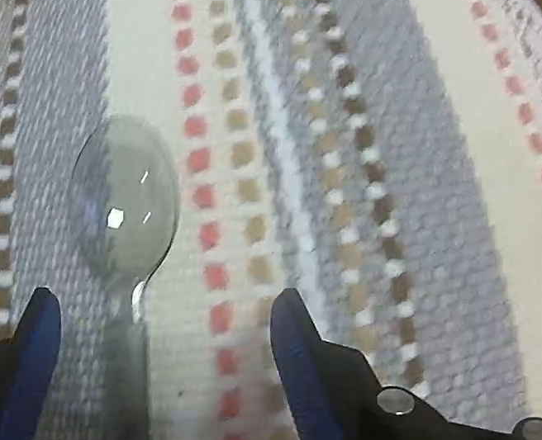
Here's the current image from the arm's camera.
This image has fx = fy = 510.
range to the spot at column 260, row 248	158 mm.
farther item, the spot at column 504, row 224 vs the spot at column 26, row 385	The spot at column 504, row 224.
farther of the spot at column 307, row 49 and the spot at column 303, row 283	The spot at column 307, row 49.
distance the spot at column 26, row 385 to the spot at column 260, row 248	85 mm.
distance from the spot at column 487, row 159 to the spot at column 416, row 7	70 mm.
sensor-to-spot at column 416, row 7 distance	191 mm.
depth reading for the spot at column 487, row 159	171 mm.
